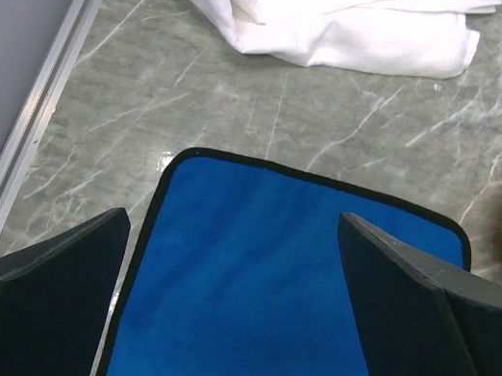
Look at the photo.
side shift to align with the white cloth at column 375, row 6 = 122 millimetres to the right
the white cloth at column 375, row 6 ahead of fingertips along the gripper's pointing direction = 262 millimetres
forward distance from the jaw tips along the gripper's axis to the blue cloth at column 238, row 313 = 27 millimetres
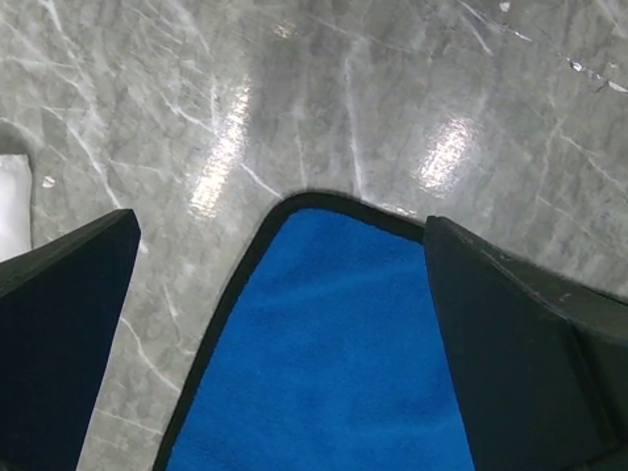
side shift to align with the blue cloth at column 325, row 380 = 21 millimetres to the right
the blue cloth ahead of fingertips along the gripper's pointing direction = 14 millimetres
